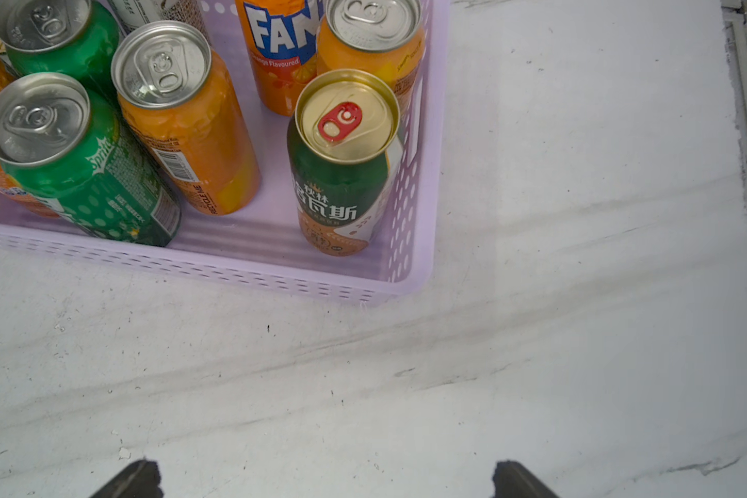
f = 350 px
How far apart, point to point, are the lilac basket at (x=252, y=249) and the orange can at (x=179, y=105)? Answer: roughly 11.9 cm
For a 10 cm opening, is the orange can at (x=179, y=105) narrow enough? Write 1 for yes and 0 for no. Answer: 1
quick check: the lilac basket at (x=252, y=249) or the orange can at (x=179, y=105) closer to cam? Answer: the orange can
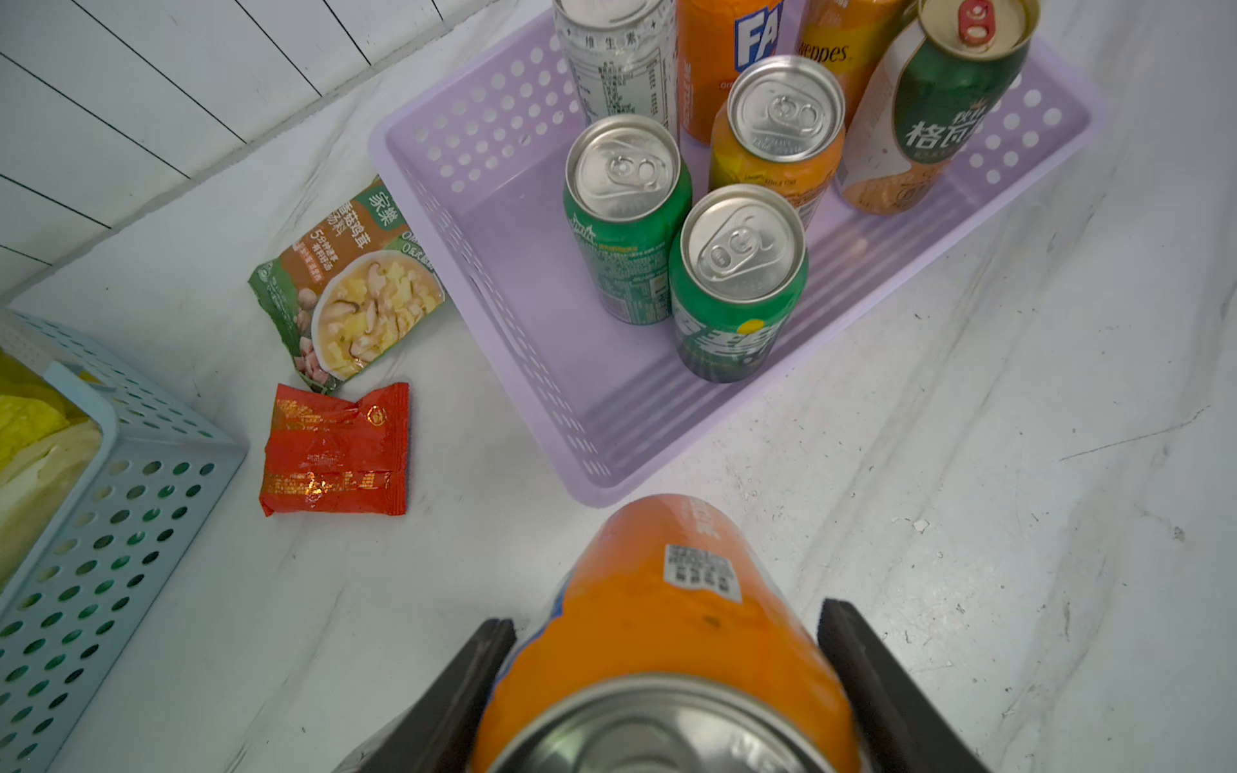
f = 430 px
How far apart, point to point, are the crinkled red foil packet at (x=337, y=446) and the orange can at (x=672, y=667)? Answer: roughly 30.3 cm
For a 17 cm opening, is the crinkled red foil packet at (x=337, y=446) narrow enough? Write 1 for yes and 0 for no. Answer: 1
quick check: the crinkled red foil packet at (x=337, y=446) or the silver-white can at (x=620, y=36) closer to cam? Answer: the silver-white can
